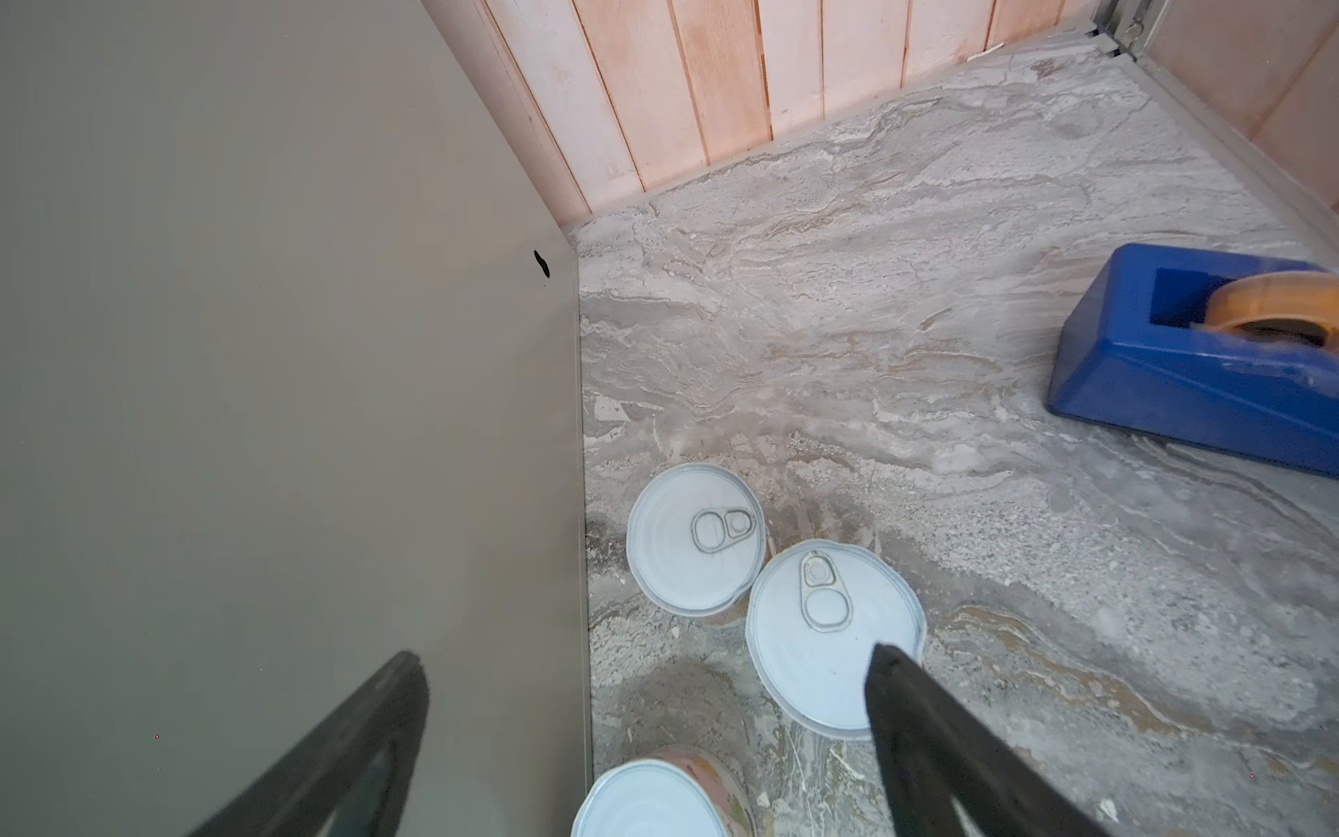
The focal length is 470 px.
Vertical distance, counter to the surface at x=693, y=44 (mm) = 85
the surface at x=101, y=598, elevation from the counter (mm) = 243
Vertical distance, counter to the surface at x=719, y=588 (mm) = 60
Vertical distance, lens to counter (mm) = 301
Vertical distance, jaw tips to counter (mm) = 202
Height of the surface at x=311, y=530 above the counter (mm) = 201
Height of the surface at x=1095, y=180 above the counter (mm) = 0
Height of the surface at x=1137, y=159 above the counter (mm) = 0
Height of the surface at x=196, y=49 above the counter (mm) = 277
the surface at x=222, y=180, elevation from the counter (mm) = 257
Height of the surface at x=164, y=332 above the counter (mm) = 253
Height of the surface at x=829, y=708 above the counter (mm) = 60
